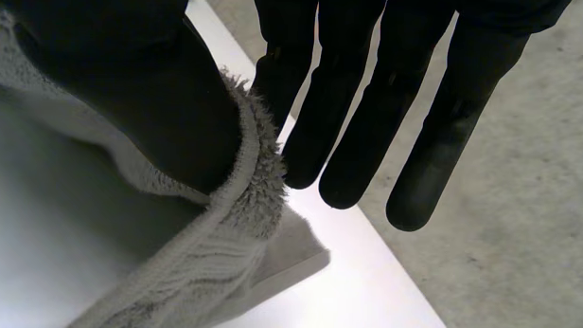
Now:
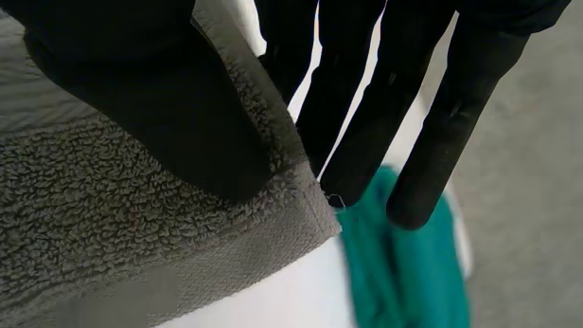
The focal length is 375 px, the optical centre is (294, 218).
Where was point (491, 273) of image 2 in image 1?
out of view
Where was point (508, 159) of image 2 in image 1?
[498, 303]
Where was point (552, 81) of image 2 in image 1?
[506, 232]
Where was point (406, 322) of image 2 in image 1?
out of view
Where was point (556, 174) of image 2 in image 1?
[546, 309]
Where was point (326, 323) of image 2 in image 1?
out of view
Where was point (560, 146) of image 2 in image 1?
[538, 284]
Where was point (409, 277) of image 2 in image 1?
out of view
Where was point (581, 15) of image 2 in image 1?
[506, 182]
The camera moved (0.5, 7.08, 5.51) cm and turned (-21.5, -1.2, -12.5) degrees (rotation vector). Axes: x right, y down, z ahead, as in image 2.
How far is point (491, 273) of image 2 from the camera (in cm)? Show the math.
In image 1: out of view, so can't triangulate
Estimated depth ≈ 65.5 cm
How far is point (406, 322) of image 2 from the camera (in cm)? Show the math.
In image 1: out of view, so can't triangulate
Estimated depth ≈ 29.4 cm
